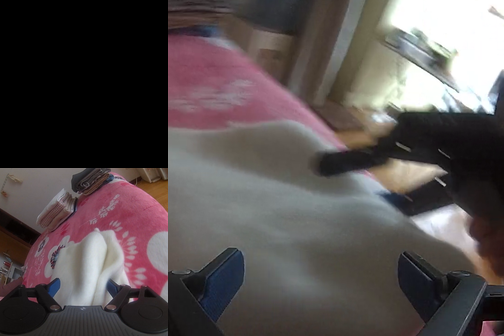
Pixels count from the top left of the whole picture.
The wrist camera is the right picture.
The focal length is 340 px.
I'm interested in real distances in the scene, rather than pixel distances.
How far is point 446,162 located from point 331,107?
1.775m

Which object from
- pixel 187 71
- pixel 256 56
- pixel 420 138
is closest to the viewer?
pixel 420 138

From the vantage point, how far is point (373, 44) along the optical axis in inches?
72.61

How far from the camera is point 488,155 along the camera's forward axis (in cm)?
22.2

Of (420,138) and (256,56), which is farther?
(256,56)

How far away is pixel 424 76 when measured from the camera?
2211 mm

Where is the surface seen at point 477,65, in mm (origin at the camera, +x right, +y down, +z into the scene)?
(1228, -889, 2724)

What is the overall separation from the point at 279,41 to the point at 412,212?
61.05 inches

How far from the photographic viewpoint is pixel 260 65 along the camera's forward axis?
1.686m

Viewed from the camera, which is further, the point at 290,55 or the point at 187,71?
the point at 290,55

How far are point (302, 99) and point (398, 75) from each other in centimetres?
68.4

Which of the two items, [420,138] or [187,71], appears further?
[187,71]

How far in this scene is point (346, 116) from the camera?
6.444ft

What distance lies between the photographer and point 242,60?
2.059 feet

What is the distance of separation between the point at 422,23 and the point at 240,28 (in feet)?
3.616

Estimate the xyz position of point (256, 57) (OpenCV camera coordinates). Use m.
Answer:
(-0.391, -0.557, 1.634)

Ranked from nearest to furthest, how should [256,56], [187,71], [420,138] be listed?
[420,138] < [187,71] < [256,56]

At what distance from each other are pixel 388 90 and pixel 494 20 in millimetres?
1309

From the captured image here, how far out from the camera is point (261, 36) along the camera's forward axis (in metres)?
1.556

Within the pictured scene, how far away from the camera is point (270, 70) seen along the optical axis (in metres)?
1.749

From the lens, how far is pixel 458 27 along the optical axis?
87.88 inches

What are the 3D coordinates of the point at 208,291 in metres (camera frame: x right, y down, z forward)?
(-0.039, 0.038, 0.096)

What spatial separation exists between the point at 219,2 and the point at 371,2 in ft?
4.124
